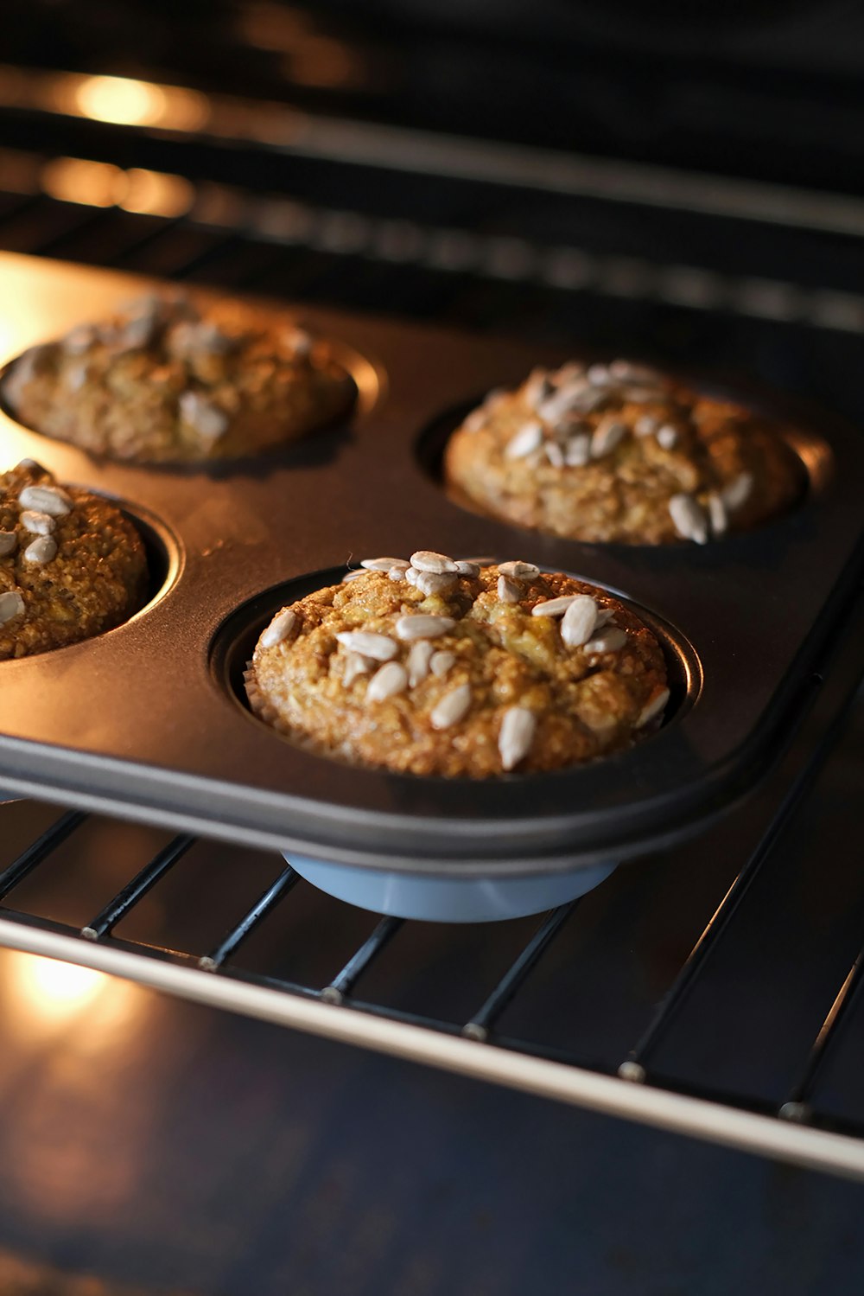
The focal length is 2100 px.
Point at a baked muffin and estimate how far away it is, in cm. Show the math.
Position in the image: (460, 667)
Edges: (250, 664), (662, 675)
Apparent span = √((662 - 250)² + (675 - 664)²) = 412 px
Actual span ≈ 6.7 cm
Depth = focal length · actual span / apparent span = 2100 · 6.7 / 412 = 34.2 cm
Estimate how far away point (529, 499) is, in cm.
39.8
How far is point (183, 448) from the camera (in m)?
0.41
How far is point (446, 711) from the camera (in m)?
0.33
